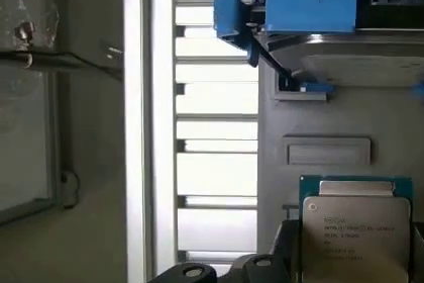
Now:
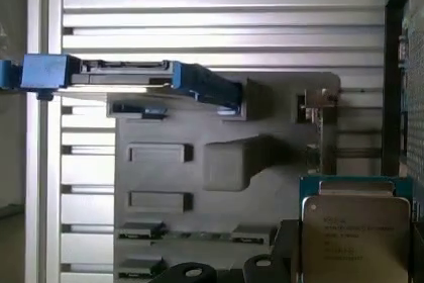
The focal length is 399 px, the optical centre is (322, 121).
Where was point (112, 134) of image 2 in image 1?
[250, 124]
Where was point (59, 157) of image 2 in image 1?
[171, 156]
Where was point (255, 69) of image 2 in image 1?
out of view
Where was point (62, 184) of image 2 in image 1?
[176, 195]
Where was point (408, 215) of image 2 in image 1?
on the gripper
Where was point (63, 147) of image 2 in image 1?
[175, 142]
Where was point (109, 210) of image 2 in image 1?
[247, 232]
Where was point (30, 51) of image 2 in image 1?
[127, 3]
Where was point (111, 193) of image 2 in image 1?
[249, 207]
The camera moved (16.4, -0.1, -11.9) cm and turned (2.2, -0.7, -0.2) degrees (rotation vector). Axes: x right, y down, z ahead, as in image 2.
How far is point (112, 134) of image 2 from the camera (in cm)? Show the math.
Same point in image 1: (250, 124)
Lens distortion: small
With the camera's turn undone = (250, 124) rotated by (-2.2, 0.7, 0.2) degrees = (255, 139)
Parallax in x = 255 − 112 = 143 px
Pixels from centre = 255 − 322 = -67 px
Depth = (focal length × move right − pixels from centre × move ahead) ÷ parallax = (399 × 16.4 − (-67) × (-11.9)) ÷ 143 = (6543.6 − 797.3) ÷ 143 = 5746.3 ÷ 143 = 40.2 cm
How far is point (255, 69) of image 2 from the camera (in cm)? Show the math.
Same point in image 1: out of view, so can't triangulate
Depth by eye ≈ 39.0 cm
